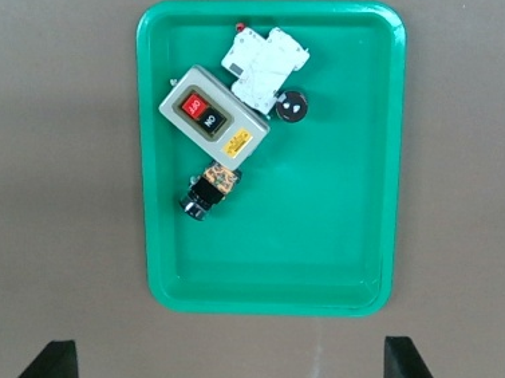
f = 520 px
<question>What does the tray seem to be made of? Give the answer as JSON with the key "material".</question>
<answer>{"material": "plastic"}</answer>
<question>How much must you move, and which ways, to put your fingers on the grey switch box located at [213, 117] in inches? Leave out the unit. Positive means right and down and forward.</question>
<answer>[-1.6, -2.6, 13.4]</answer>
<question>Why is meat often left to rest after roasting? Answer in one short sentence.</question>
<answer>Resting helps the meat keep its juices when it is cut.</answer>
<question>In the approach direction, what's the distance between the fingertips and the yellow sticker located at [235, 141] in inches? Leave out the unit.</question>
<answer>13.6</answer>
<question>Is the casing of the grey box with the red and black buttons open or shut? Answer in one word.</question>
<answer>Shut</answer>
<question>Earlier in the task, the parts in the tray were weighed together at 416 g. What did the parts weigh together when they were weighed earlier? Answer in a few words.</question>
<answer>416 g</answer>
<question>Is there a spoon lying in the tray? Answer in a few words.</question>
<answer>No, there isn't one.</answer>
